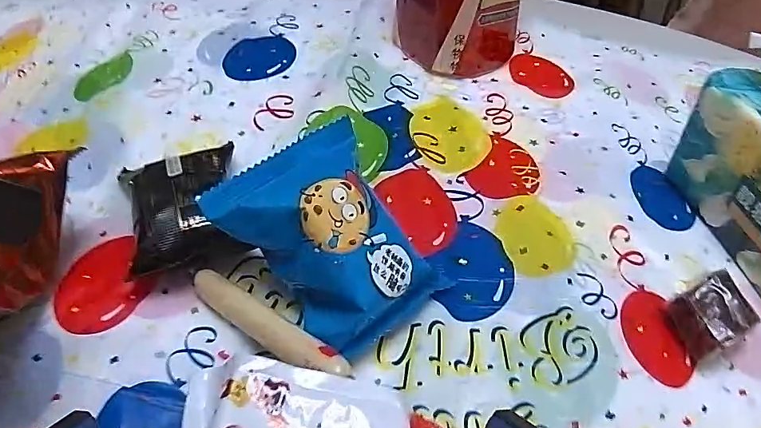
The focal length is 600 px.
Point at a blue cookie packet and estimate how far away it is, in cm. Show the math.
Pixel: (319, 226)
Opposite edges: (270, 157), (383, 333)
Span in pixels = √((383 − 270)² + (333 − 157)²) = 209 px
True span ≈ 7.4 cm
Depth = focal length × true span / span in pixels = 600 × 7.4 / 209 = 21.2 cm
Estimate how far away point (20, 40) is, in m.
0.390
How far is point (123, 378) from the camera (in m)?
0.215
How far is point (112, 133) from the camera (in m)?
0.306
